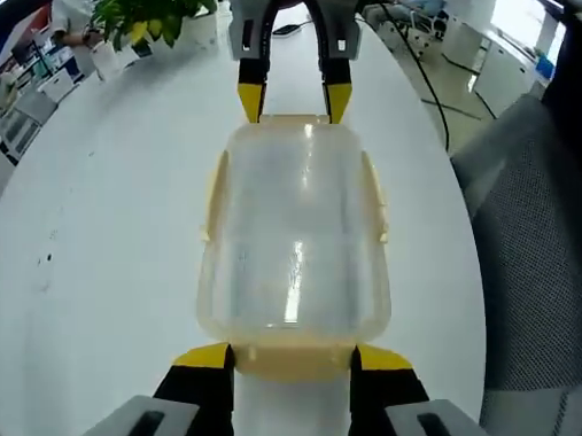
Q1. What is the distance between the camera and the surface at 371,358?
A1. About 3 inches.

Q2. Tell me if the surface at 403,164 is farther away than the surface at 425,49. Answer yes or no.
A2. No.

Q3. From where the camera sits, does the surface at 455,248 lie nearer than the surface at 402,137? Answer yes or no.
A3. Yes.

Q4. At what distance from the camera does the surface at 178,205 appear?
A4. About 10 inches.

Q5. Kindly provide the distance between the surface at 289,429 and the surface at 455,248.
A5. About 10 inches.

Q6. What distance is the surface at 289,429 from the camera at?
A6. About 6 inches.

